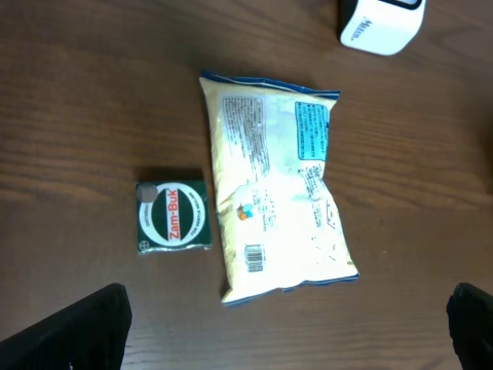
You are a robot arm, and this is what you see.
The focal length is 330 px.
required jaw opening for the small green square Zam-Buk tin at pixel (173,201) (centimeters): 6.0
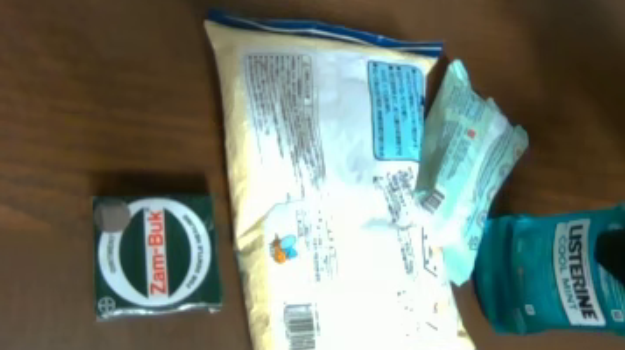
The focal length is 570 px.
required jaw opening for the green Zam-Buk box at pixel (156,230) (centimeters): 6.0
